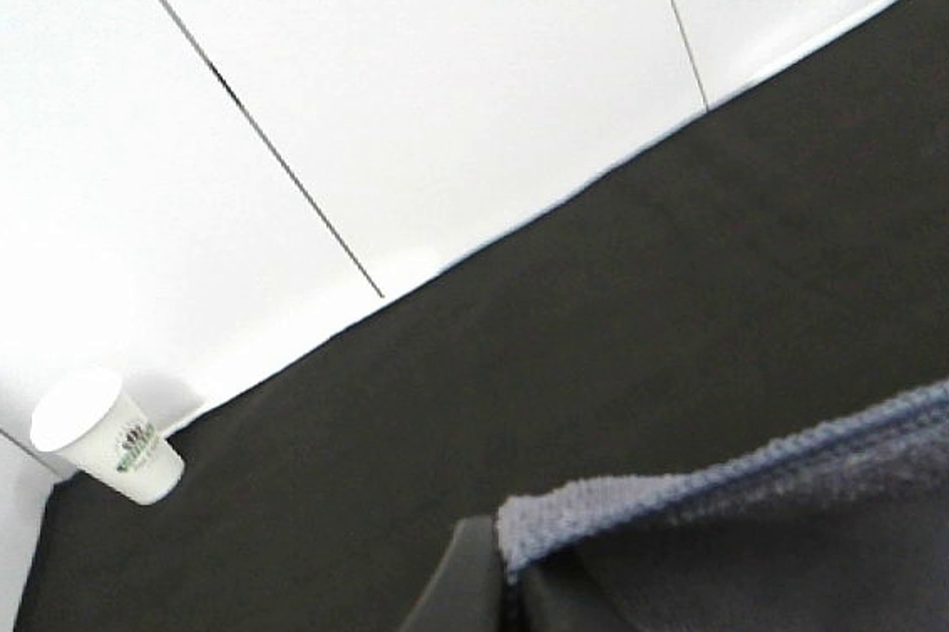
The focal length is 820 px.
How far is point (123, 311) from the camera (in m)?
0.789
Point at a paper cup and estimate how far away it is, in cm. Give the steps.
Pixel: (112, 438)
Edge pixels: (89, 476), (132, 398)
Span in the image = √((132 - 89)² + (476 - 398)²) = 89 px
Real span ≈ 8.2 cm
Depth = focal length · real span / span in the image = 820 · 8.2 / 89 = 75.6 cm
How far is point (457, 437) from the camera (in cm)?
67.5
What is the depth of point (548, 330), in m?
0.715
